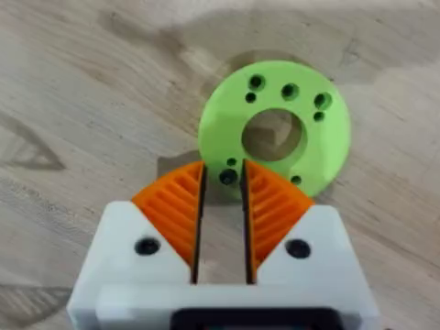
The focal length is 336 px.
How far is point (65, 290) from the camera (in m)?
0.259
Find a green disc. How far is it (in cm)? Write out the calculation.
Location: (327, 148)
Endpoints: (198, 131), (350, 126)
Size in pixels = √((350 - 198)² + (131 - 126)²) = 152 px
Physical size ≈ 8.7 cm
Depth = focal length · physical size / size in pixels = 336 · 8.7 / 152 = 19.2 cm
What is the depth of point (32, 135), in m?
0.221
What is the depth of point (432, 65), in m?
0.197
